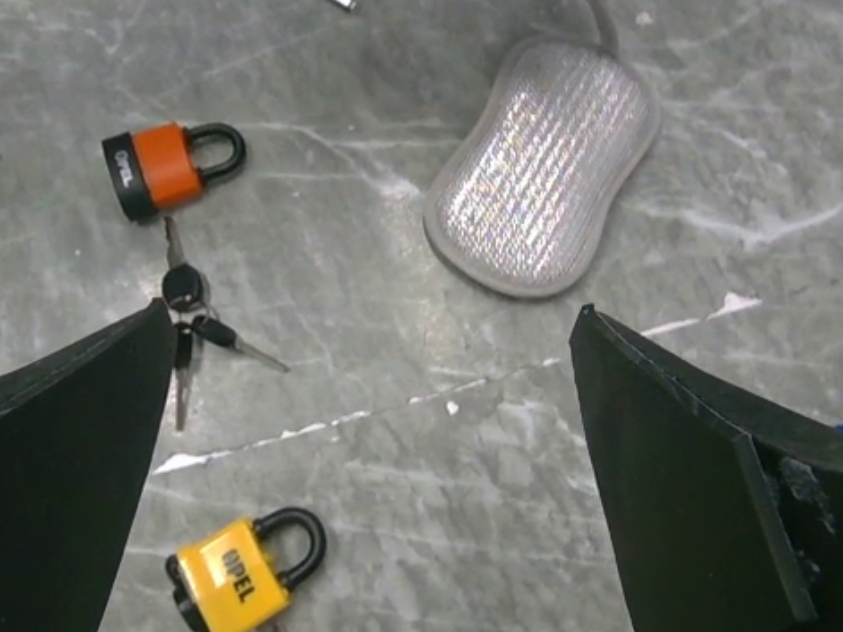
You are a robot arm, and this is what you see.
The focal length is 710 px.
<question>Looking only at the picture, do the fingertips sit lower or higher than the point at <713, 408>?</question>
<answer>higher</answer>
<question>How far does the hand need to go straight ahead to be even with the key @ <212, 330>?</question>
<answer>11 cm</answer>
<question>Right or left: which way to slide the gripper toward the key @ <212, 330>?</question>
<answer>left</answer>
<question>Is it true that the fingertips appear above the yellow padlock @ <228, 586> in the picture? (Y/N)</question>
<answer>Y</answer>
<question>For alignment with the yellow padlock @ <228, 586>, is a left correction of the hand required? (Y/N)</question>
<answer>Y</answer>
